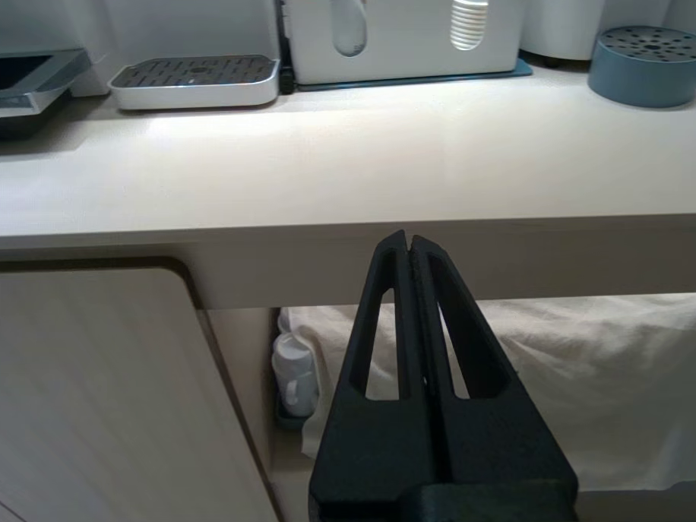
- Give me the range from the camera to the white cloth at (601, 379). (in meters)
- 0.710 m
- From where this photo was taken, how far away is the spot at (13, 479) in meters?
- 0.711 m
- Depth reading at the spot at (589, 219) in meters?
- 0.405 m
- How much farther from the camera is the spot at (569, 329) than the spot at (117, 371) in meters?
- 0.181 m
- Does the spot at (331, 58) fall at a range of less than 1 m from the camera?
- yes
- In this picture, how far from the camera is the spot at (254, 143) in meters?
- 0.523 m
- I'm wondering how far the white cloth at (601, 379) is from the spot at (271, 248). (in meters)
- 0.549 m
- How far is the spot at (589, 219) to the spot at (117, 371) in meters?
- 0.485 m
